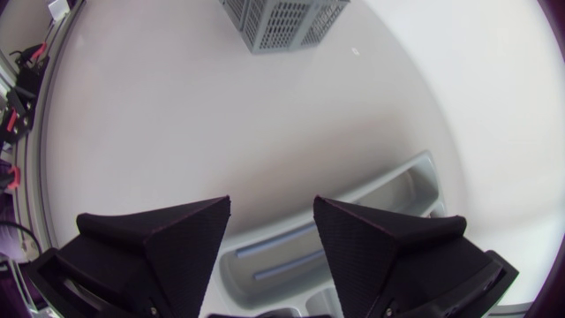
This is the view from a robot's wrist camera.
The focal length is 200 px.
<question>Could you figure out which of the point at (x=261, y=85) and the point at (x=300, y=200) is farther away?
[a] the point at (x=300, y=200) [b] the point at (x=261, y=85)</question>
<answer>b</answer>
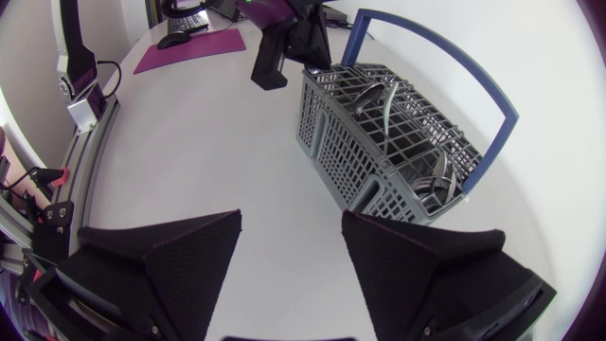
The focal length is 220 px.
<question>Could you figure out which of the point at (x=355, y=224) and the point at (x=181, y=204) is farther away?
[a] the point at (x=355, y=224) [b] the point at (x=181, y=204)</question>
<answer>b</answer>
